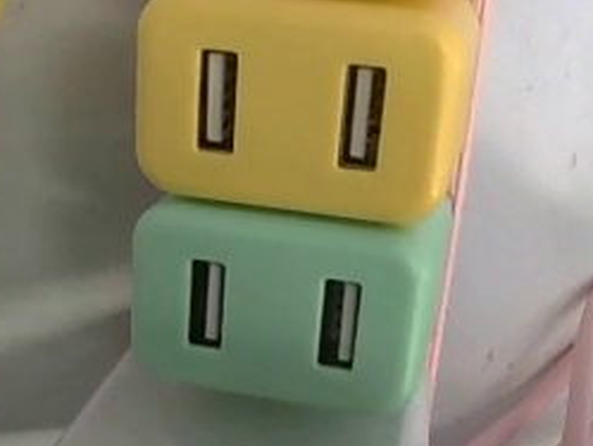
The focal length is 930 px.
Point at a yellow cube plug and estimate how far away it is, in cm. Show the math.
Location: (301, 96)
Opposite edges: (140, 81), (467, 110)
Apparent size = √((467 − 140)² + (110 − 81)²) = 328 px
True size ≈ 4.1 cm
Depth = focal length × true size / apparent size = 930 × 4.1 / 328 = 11.6 cm
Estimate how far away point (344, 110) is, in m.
0.113
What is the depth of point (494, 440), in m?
0.301
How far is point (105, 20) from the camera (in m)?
0.154
